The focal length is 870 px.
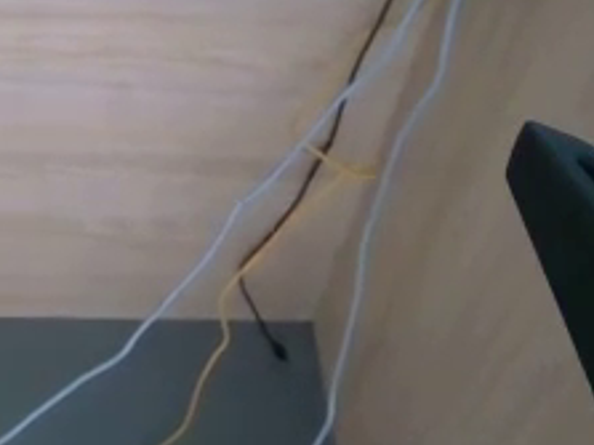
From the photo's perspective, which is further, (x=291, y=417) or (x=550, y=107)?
(x=291, y=417)

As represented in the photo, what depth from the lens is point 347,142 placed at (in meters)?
1.058

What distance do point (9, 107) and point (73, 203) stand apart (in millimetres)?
167

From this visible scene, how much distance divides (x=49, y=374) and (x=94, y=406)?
0.248 ft

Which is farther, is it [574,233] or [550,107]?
[550,107]

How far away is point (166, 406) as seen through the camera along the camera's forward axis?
118.2cm

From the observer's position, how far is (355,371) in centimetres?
115.2

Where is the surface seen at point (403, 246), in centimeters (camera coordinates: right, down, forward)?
(10.9, 2.8, 101.8)

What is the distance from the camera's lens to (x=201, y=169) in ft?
3.482

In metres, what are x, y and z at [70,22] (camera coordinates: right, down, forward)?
(-0.225, -0.198, 0.878)

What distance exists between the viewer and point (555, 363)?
0.750 meters

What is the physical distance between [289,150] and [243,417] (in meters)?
0.370

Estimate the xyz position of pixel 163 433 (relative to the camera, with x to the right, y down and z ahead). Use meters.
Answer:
(-0.172, 0.272, 1.158)

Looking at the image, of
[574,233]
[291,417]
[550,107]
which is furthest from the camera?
[291,417]

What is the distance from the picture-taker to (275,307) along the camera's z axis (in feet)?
4.183

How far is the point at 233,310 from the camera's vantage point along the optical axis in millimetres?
1269

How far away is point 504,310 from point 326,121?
0.315 meters

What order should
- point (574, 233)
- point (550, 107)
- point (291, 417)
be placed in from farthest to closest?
1. point (291, 417)
2. point (550, 107)
3. point (574, 233)

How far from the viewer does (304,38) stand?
3.098 ft

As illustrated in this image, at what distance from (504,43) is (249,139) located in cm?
32.1

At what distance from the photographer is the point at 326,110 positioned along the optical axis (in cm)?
102.0

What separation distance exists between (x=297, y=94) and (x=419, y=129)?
0.436ft
